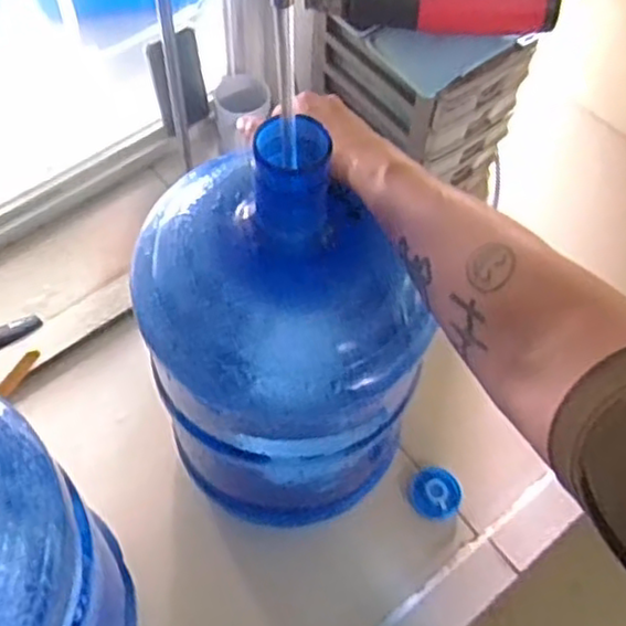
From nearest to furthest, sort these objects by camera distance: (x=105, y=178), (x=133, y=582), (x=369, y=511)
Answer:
1. (x=133, y=582)
2. (x=369, y=511)
3. (x=105, y=178)

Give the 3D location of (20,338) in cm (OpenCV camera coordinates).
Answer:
(-36.5, 3.0, 92.9)

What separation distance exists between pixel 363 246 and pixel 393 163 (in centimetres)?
7.0

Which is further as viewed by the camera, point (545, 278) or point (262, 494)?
point (262, 494)

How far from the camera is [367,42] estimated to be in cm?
82.6

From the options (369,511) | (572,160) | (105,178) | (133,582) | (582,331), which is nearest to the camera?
(582,331)

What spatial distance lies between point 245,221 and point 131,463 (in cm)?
43.8

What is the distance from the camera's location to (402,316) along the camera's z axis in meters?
0.56

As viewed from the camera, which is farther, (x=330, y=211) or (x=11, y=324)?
(x=11, y=324)

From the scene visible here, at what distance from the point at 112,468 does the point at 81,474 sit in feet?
0.11

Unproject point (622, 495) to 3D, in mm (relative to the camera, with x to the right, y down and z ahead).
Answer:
(120, 70, 308)

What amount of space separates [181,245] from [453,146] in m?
0.44

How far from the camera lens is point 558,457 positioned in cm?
34.4

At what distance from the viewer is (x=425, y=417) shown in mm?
884

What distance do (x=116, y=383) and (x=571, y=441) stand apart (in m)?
0.70

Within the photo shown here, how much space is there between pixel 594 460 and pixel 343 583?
574mm

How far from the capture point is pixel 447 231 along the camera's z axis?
1.455ft

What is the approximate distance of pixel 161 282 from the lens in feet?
1.89

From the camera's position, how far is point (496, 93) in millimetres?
867

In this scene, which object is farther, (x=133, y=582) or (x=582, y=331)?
(x=133, y=582)

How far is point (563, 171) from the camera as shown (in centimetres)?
123.1

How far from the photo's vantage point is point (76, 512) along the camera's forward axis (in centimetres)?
61.1

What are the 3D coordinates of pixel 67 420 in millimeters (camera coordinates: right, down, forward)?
(-293, 126, 903)
